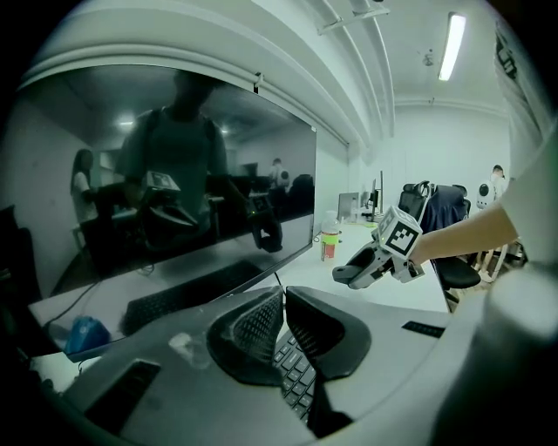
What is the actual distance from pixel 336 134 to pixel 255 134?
1.67 metres

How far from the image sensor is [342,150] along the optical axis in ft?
5.26

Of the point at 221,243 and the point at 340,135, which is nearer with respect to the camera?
the point at 221,243

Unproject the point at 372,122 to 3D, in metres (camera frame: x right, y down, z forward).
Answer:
(1.683, -1.860, 1.768)

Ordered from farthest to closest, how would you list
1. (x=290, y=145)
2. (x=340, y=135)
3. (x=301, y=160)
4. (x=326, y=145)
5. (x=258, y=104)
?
(x=340, y=135)
(x=326, y=145)
(x=301, y=160)
(x=290, y=145)
(x=258, y=104)

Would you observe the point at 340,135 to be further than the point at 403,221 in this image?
Yes

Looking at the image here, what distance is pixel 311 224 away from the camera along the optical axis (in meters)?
0.40

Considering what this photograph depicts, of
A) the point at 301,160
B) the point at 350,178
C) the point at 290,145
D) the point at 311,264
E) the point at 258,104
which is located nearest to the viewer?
the point at 258,104

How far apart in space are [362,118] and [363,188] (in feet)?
3.59

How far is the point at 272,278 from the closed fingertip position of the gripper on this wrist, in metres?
0.34

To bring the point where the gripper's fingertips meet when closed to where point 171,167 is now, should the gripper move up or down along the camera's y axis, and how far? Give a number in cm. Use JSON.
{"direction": "up", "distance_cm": 11.7}

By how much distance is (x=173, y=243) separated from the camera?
0.446 ft

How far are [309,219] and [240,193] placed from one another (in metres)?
0.24

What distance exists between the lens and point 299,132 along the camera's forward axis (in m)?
0.27

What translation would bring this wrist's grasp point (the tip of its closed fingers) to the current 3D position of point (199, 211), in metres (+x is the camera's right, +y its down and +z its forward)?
(-0.114, -0.069, 0.046)

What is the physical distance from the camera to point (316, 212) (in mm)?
1235

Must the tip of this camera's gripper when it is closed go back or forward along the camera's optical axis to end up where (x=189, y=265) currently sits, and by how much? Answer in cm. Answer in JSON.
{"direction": "forward", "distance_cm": 4.5}

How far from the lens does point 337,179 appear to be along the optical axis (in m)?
1.56

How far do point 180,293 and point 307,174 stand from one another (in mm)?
358

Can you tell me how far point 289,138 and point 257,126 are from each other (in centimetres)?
8.8

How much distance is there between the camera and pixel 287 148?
10.06 inches

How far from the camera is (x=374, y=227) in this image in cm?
88.5

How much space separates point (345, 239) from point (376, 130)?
2.72 m

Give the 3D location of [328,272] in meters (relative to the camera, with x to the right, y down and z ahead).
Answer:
(0.167, 0.172, 0.434)

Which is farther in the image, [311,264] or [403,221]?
[311,264]

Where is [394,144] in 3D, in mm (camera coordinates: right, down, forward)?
(2194, -1537, 1842)

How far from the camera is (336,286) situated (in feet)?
1.19
